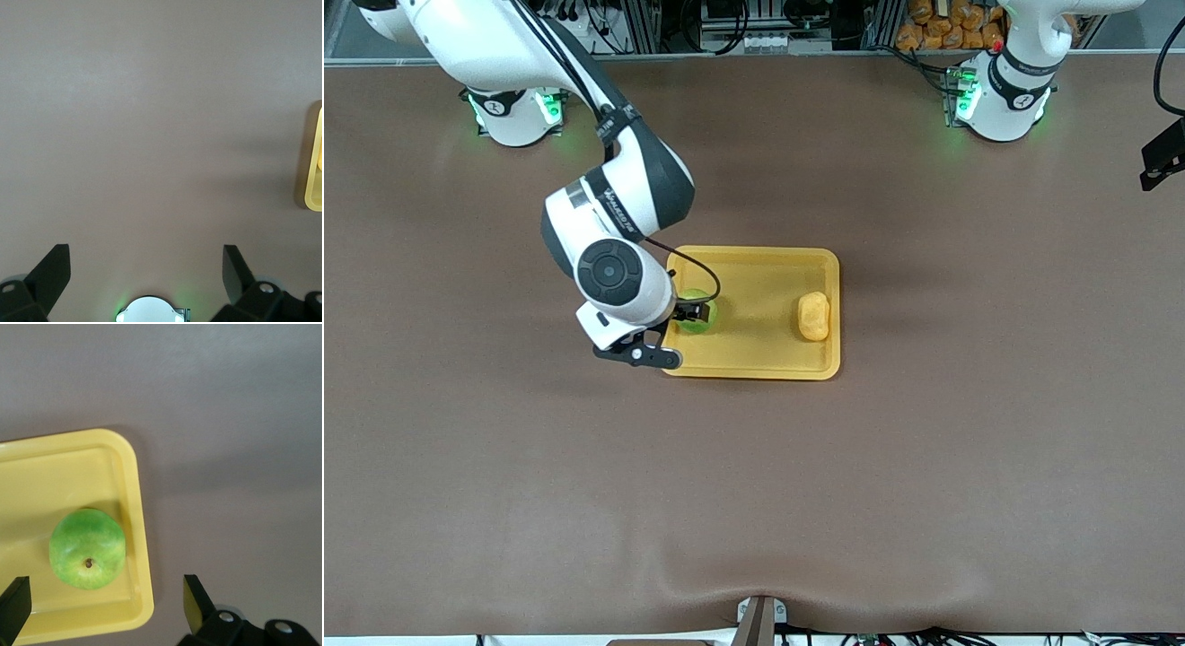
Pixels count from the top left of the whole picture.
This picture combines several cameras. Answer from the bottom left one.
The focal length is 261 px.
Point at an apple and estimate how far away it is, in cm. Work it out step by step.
Position in the image: (87, 549)
Endpoints: (87, 508), (87, 589)
Size in pixels = 589 - 508 = 81 px
Real size ≈ 8.3 cm
Distance from the camera = focal length × real size / size in pixels = 261 × 8.3 / 81 = 26.7 cm
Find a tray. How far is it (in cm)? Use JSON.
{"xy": [8, 492], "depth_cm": 28.7}
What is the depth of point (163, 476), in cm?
29.6
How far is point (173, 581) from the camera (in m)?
0.352
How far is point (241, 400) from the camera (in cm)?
27.0
